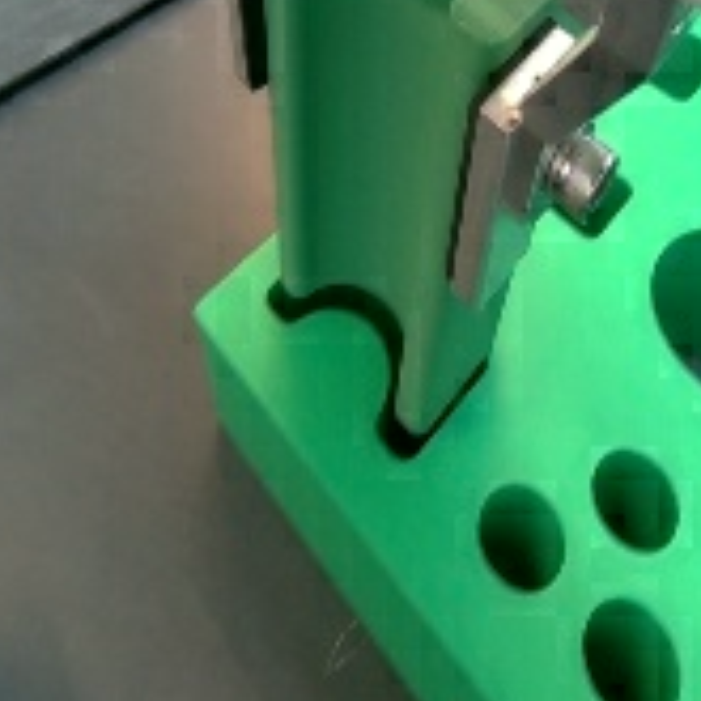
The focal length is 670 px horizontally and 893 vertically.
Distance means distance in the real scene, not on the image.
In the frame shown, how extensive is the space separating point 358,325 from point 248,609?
77mm

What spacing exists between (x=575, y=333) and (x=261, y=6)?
0.377 feet

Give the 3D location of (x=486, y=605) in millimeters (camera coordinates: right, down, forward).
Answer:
(33, 46, 164)

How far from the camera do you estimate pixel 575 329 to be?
0.199 metres

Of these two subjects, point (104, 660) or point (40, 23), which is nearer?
point (104, 660)

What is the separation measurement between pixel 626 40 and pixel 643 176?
14.6cm

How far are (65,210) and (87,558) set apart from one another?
12.7 cm

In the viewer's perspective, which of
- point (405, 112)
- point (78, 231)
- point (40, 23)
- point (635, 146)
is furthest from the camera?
point (40, 23)

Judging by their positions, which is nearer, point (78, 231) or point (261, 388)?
point (261, 388)

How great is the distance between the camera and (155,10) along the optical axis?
0.359 metres

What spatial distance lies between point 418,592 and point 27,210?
22.5cm

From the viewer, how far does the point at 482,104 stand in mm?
110

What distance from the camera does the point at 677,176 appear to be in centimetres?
22.6

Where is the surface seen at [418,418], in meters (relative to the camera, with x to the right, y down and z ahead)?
(0.018, 0.013, 0.176)

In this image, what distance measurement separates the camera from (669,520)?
17.9cm

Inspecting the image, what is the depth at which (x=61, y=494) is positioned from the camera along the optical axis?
23.3 centimetres

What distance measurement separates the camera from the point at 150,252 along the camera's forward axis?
0.920 ft

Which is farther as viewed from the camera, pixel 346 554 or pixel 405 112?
pixel 346 554

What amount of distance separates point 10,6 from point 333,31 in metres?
0.253

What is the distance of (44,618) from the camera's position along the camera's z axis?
215 millimetres

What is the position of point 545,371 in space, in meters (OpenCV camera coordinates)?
(0.056, 0.004, 0.193)

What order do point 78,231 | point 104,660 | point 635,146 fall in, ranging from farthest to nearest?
point 78,231 > point 635,146 > point 104,660

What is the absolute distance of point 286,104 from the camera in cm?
16.0
